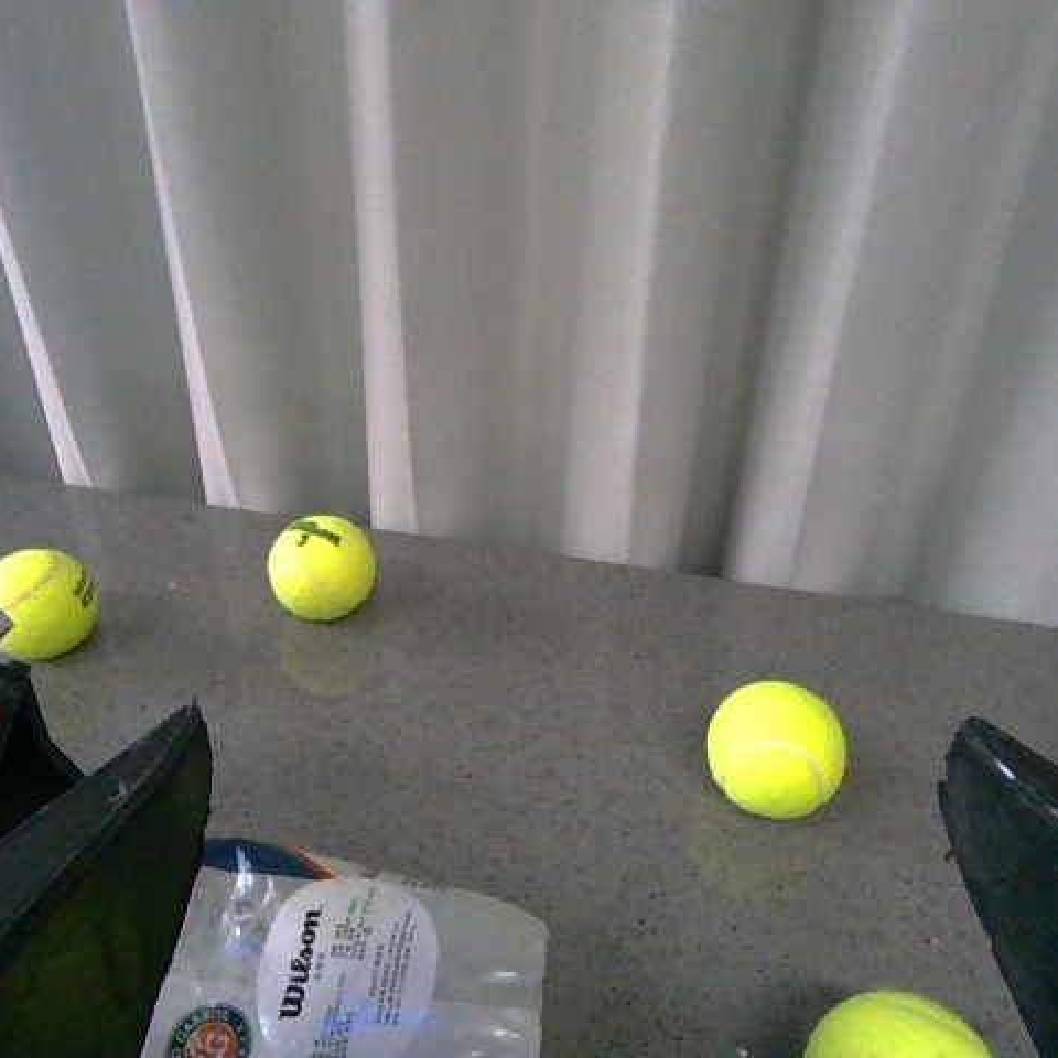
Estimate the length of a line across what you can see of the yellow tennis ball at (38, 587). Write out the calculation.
Real size ~ 6.6 cm
Edges: (28, 550), (58, 654)
Size in pixels = sqrt((58 - 28)**2 + (654 - 550)**2) = 108 px
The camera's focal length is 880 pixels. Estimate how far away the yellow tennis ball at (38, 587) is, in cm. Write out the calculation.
Depth = focal length * real size / size in pixels = 880 * 6.6 / 108 = 53.8 cm
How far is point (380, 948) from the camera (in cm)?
28.9
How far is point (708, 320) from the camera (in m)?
0.566
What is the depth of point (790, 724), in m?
0.427
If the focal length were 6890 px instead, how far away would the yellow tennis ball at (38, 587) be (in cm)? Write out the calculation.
Depth = focal length * real size / size in pixels = 6890 * 6.6 / 108 = 421.1 cm
